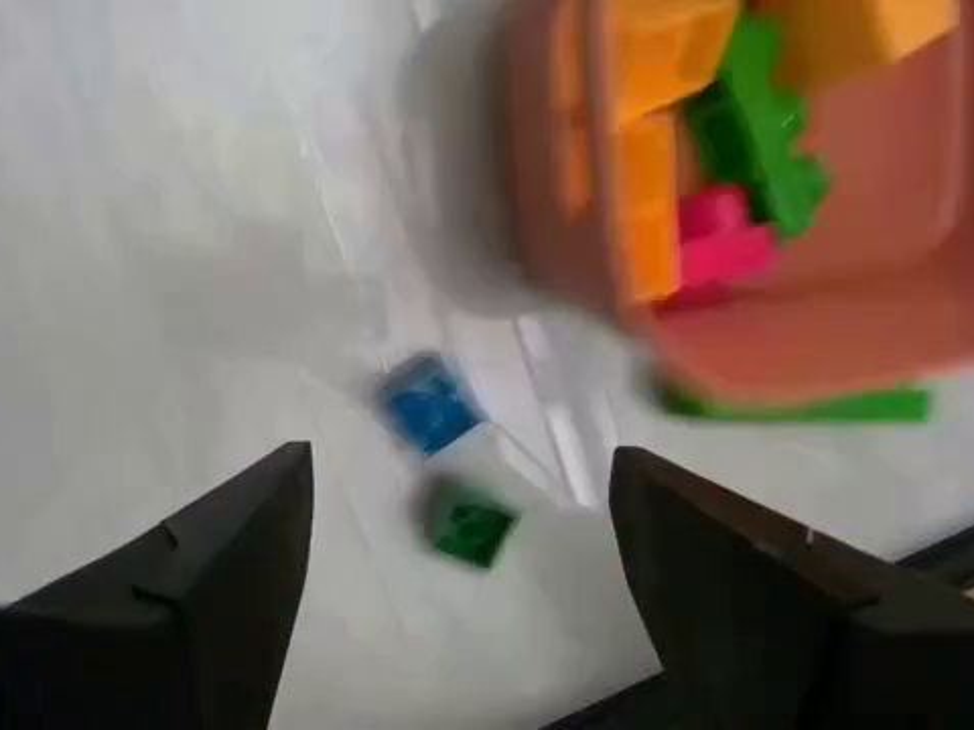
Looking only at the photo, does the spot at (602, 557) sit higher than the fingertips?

No.

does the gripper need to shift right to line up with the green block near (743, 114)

Yes

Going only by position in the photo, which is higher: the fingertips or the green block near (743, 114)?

In the photo, the green block near (743, 114) appears higher than the fingertips.

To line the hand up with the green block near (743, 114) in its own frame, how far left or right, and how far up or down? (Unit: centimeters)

Shift 12.9 centimeters to the right and 5.9 centimeters up.

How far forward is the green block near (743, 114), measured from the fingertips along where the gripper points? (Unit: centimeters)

The green block near (743, 114): 19.7 centimeters.

